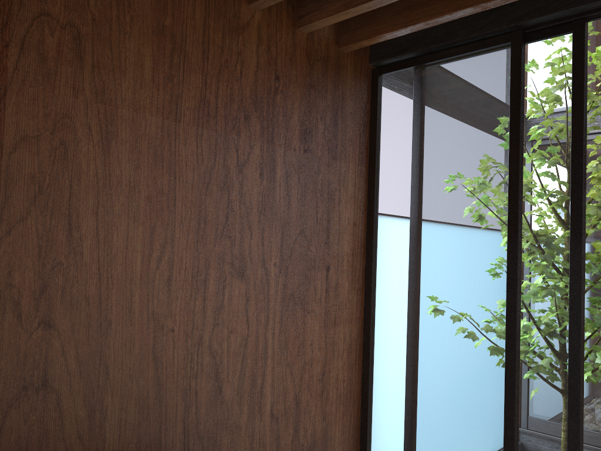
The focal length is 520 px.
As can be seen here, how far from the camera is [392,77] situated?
2609mm

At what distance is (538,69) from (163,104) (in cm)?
152

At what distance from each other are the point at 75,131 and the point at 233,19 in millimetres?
798

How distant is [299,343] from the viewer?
2.28 metres

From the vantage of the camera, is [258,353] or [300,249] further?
[300,249]

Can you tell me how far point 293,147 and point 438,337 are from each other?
107cm

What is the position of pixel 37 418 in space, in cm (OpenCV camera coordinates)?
(-78, 55, 149)

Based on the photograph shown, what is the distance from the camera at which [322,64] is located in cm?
240

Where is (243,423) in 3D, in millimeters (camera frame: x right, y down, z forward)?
(-259, 768, 2049)

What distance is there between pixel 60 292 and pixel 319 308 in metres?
1.16

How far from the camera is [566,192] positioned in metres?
2.06

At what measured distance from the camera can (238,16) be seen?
6.70 ft

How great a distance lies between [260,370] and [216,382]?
218 millimetres

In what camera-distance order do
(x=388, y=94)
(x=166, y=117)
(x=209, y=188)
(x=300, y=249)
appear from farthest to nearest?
(x=388, y=94) > (x=300, y=249) > (x=209, y=188) > (x=166, y=117)

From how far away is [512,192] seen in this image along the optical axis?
2145 millimetres

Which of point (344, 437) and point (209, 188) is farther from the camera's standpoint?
point (344, 437)

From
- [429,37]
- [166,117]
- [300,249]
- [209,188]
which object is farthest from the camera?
[429,37]

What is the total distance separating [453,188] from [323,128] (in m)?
0.65

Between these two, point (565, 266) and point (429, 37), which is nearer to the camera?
point (565, 266)

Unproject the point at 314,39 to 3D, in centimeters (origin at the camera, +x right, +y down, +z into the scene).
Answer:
(2, -86, 237)

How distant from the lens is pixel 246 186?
81.4 inches

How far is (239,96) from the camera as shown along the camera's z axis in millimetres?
2043

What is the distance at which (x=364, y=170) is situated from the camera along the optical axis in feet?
8.64
